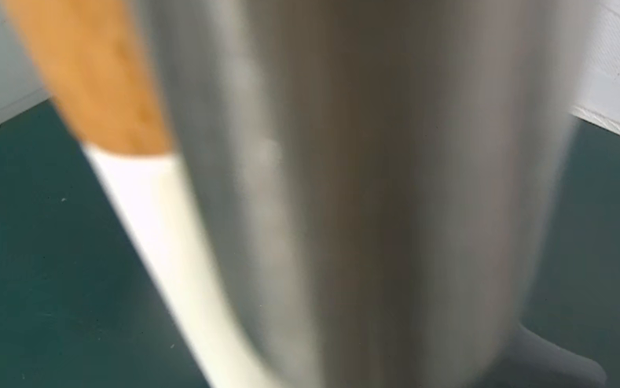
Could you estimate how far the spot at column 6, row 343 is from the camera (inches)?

16 inches

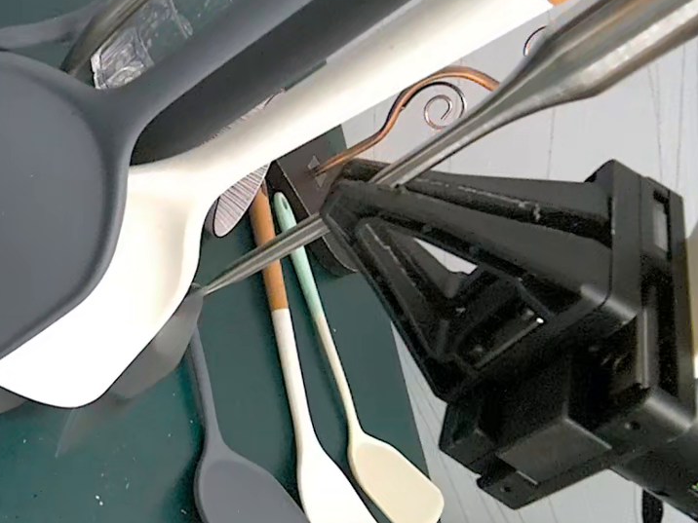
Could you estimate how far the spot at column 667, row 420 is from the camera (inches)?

8 inches

